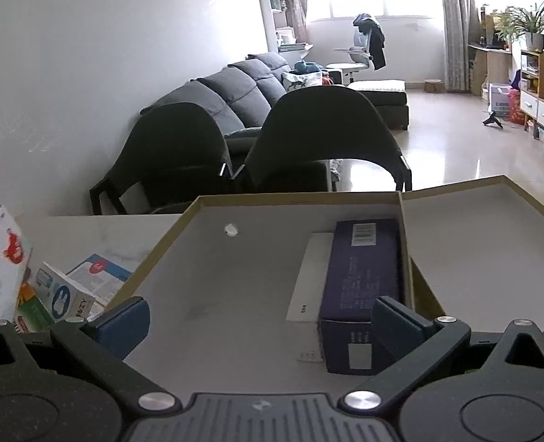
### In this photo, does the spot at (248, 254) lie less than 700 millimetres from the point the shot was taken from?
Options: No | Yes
Yes

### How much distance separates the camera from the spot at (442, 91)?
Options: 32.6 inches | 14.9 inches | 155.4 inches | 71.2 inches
155.4 inches

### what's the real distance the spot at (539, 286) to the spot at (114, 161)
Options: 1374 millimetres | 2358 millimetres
1374 millimetres

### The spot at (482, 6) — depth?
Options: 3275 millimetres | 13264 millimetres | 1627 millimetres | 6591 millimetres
3275 millimetres

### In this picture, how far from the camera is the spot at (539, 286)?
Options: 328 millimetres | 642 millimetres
328 millimetres

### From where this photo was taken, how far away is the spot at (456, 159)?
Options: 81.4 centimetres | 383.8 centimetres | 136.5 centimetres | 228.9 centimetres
228.9 centimetres

